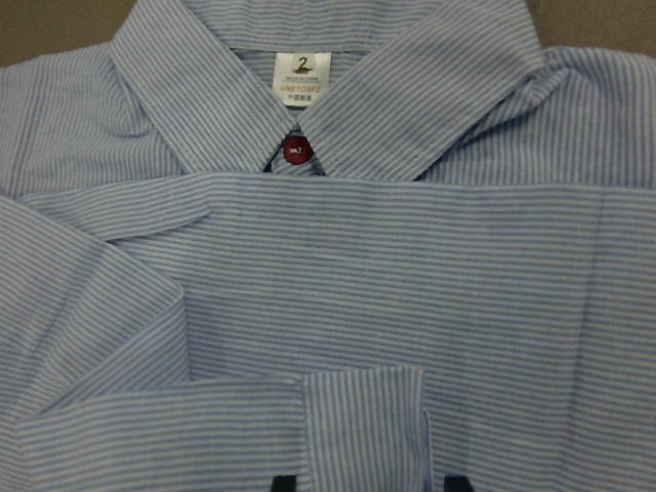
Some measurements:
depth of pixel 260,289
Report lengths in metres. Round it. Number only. 0.20
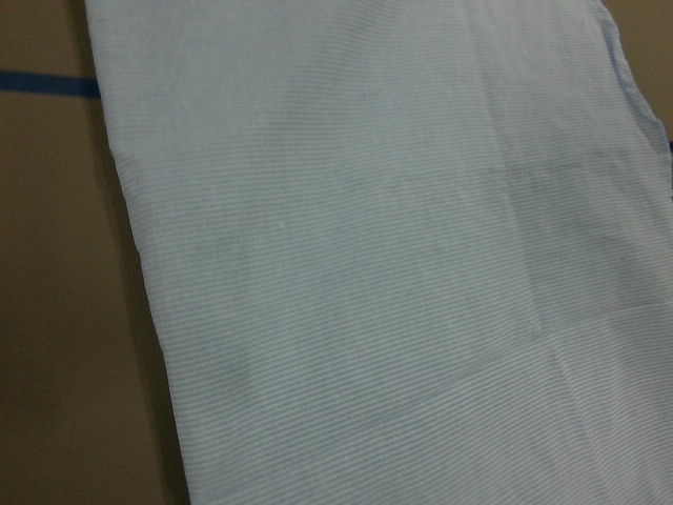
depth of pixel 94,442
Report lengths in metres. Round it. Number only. 0.20
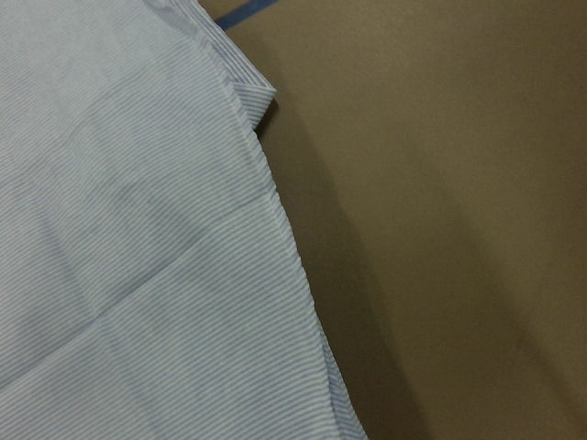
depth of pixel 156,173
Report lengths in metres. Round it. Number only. 0.23
